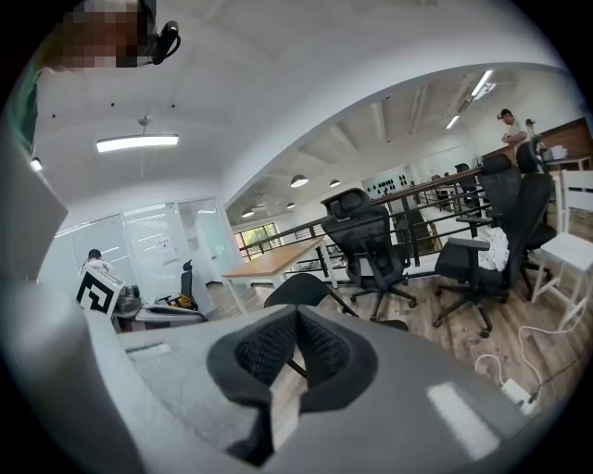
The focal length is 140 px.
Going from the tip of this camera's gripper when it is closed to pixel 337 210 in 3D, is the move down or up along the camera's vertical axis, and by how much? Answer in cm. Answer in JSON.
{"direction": "up", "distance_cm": 22.1}

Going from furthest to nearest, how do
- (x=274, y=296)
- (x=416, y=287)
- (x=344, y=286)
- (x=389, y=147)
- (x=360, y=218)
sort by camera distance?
(x=389, y=147)
(x=344, y=286)
(x=416, y=287)
(x=360, y=218)
(x=274, y=296)

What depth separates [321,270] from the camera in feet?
7.520

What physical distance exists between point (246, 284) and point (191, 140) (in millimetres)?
3583

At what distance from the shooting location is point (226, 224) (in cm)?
308.3

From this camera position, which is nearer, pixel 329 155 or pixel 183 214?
pixel 183 214

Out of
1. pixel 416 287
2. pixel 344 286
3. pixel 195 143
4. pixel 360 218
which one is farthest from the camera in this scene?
pixel 195 143

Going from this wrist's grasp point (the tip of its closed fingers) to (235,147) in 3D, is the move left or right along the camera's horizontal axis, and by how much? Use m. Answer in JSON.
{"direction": "left", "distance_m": 1.308}

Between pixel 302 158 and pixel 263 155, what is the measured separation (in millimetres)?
3697

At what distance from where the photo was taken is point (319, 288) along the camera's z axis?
2.265 ft

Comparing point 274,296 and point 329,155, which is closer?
point 274,296

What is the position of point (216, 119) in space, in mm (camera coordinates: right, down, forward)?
(-1657, -2390, 2094)

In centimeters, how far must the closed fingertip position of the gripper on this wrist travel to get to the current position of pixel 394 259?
108.4

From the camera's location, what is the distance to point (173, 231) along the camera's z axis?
2.215 metres

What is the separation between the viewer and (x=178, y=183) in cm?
236.5

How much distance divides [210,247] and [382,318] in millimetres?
4047

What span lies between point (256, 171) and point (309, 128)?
1.226 m

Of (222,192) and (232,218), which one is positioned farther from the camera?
(232,218)

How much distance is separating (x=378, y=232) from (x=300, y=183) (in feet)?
11.473

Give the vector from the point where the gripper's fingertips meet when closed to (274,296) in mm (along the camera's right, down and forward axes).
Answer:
(-84, 188, 418)

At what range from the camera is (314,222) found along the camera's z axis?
2.020 metres

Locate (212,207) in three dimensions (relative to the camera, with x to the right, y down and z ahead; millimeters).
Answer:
(-2073, -703, 3052)

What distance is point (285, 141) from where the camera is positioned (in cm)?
184.1

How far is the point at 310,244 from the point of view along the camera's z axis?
1.541 metres

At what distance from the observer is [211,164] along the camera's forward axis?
9.937 ft

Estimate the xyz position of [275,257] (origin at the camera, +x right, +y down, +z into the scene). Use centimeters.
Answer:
(-23.9, 23.5, 149.9)

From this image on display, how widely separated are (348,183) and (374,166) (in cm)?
138.9
